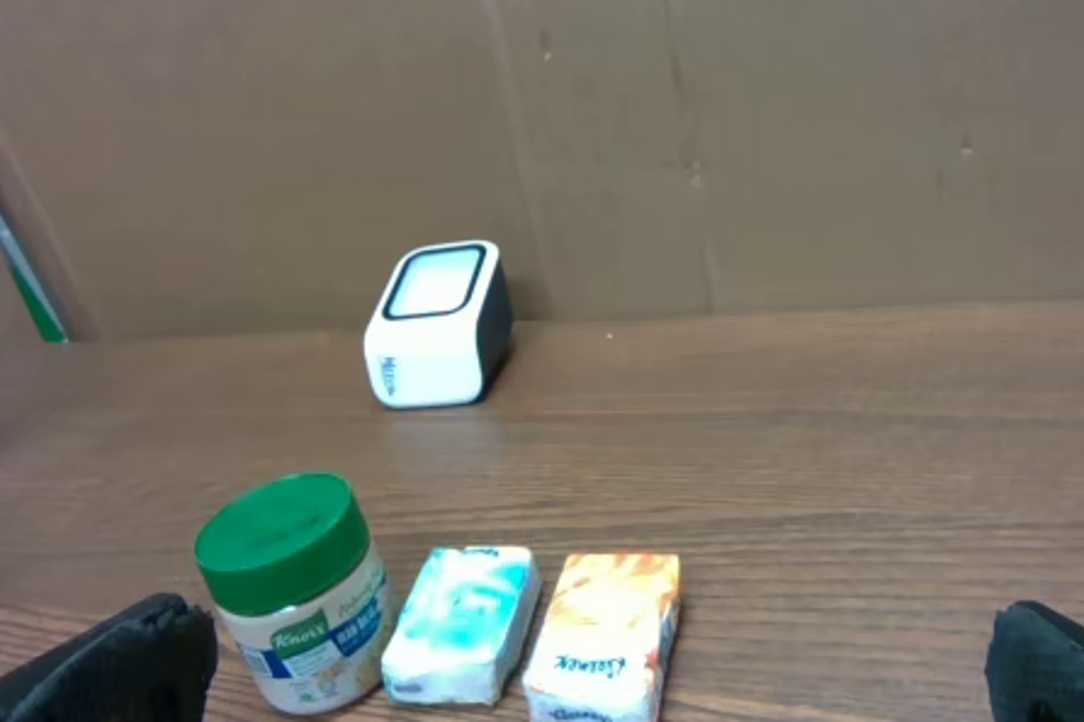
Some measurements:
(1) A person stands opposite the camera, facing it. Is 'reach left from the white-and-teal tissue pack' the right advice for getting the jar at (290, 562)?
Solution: no
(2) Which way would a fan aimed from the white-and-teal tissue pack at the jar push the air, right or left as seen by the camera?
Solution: left
